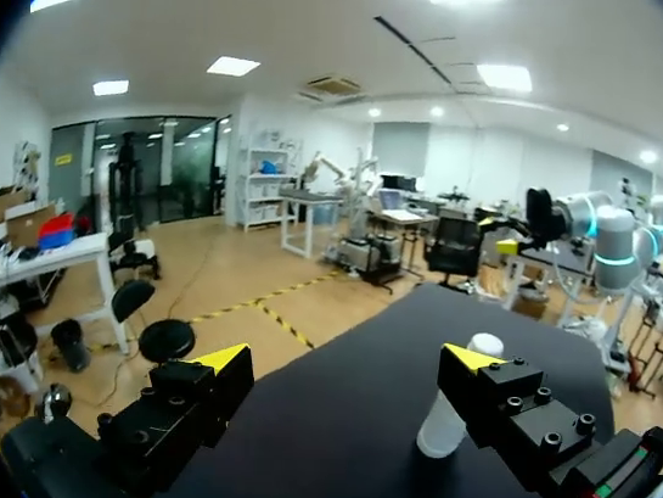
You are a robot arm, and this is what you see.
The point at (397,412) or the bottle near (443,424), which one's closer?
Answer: the bottle near (443,424)
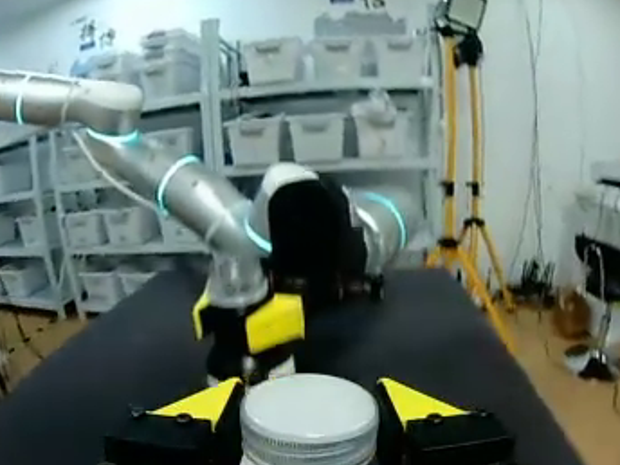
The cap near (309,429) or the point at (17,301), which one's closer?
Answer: the cap near (309,429)
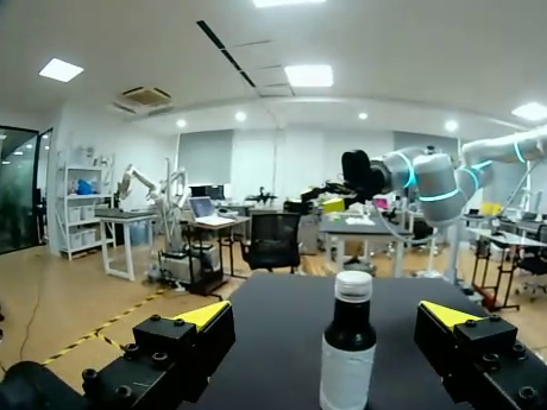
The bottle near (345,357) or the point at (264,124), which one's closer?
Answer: the bottle near (345,357)
